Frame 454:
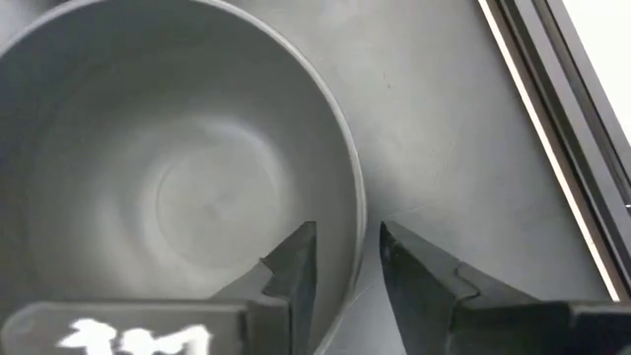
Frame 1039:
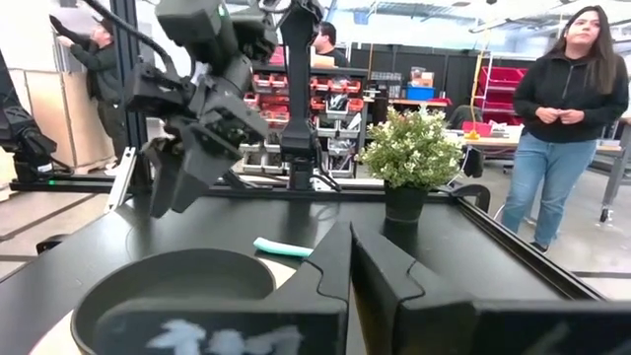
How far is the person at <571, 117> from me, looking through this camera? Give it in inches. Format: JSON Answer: {"value_in": 70.0}
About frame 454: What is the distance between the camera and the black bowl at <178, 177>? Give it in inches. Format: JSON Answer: {"value_in": 6.2}
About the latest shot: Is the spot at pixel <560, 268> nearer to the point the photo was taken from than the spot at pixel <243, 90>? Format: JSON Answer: {"value": false}
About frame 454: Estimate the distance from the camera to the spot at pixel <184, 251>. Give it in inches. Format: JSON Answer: {"value_in": 6.2}
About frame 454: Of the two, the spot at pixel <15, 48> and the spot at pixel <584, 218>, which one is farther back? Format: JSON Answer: {"value": "spot at pixel <584, 218>"}
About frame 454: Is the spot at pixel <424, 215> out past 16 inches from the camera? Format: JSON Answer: {"value": false}
